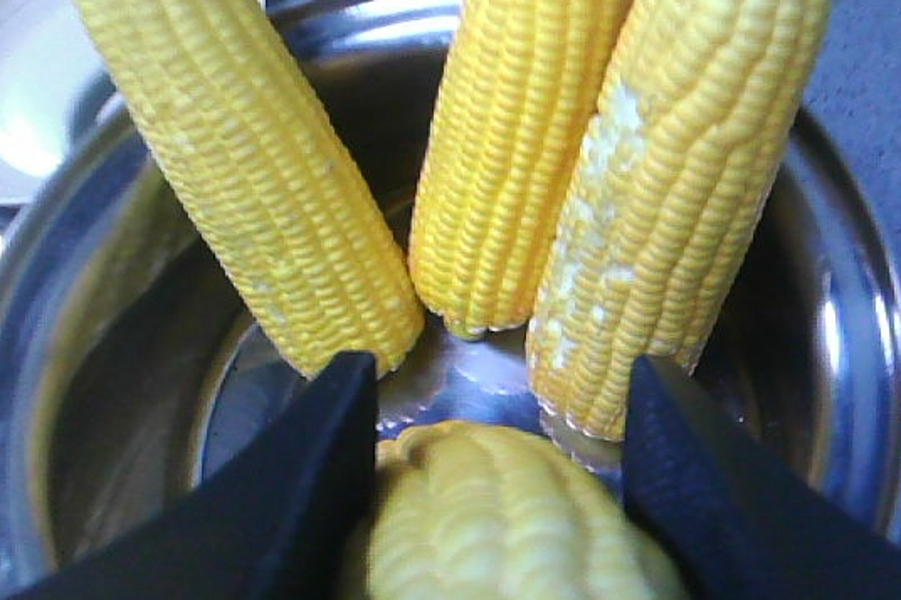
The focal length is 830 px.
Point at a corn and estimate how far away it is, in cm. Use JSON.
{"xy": [232, 123], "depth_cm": 22.3}
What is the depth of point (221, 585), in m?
0.064
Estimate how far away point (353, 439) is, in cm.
9.7
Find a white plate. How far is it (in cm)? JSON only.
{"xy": [42, 89], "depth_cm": 45.3}
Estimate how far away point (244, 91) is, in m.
0.222
